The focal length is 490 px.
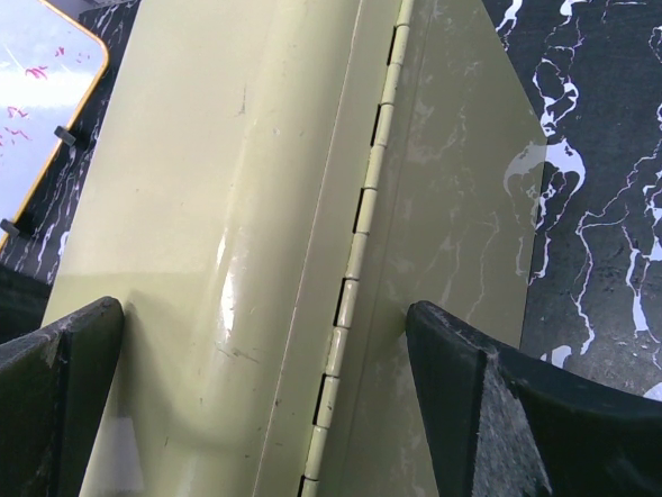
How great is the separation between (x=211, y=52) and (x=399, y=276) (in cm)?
8.9

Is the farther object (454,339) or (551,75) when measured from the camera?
(551,75)

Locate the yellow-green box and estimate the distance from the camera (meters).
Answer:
(263, 146), 0.117 meters

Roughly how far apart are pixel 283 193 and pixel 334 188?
0.01 meters

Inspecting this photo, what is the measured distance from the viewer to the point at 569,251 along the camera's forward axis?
0.27 metres

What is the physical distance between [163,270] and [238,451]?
0.05 metres

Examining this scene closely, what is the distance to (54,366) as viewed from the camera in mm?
97

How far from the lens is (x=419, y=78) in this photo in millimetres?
151

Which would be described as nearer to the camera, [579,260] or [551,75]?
[579,260]

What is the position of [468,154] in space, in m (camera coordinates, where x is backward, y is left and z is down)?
(-0.186, -0.050, -0.035)

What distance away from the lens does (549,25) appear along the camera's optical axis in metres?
0.31

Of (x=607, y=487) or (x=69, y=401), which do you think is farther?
(x=69, y=401)

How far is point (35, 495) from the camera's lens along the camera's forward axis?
0.09m

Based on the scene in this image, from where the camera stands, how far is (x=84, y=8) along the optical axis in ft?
2.51

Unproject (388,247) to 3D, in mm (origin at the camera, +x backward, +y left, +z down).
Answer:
(-138, -16, 0)

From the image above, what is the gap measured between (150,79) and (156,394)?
122 millimetres

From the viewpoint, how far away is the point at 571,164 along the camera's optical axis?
0.28 m

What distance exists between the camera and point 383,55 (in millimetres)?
138
